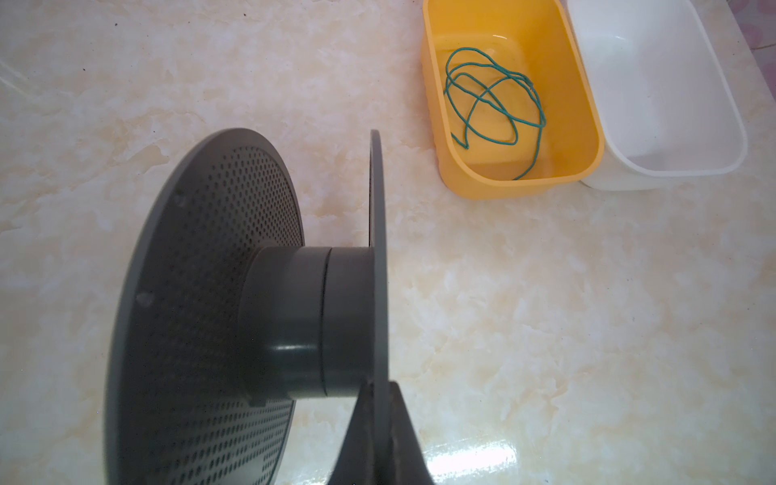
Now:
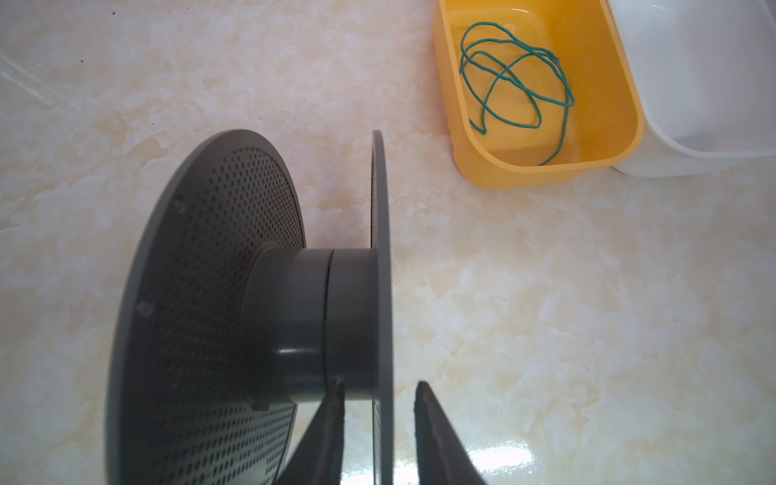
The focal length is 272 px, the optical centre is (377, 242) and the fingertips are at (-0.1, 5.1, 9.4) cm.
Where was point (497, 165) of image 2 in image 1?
[476, 179]
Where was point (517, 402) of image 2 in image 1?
[494, 393]
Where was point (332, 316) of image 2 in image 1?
[329, 313]
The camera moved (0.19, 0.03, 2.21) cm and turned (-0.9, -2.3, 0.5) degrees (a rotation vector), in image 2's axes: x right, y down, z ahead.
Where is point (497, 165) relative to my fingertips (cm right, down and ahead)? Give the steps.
In image 1: (476, 179)
Lens distortion: small
Without the rotation = (476, 179) rotated by (0.9, 2.3, -0.5) degrees = (488, 173)
Shift in x = 488 − 497 = -9 px, too small to triangulate
Depth ≈ 22.7 cm
Right of the camera ≈ 10.0 cm
Down from the camera ≈ -6.0 cm
Offset = (right, down, depth) − fingertips = (10.0, -6.0, 22.7) − (-0.1, 5.1, 9.4) = (10.1, -11.1, 13.3) cm
Between the fingers? no
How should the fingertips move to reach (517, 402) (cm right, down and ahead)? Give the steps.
In image 1: (494, 393)
Lens distortion: small
Without the rotation = (494, 393) rotated by (0.9, 2.3, -0.5) degrees = (507, 389)
Shift in y = 389 − 402 = -13 px
Pixels from centre = 389 − 242 = 147 px
Depth = (focal length × move down − pixels from centre × move ahead) ÷ shift = (272 × 0.03 − 147 × 2.21) ÷ (-13) = (8.16 − 324.87) ÷ (-13) = -316.71 ÷ (-13) = 24.4 cm
Right of the camera ≈ 12.6 cm
Down from the camera ≈ 13.4 cm
Offset = (right, down, depth) − fingertips = (12.6, 13.4, 24.4) − (-0.1, 5.1, 9.4) = (12.7, 8.3, 15.0) cm
Between the fingers? no
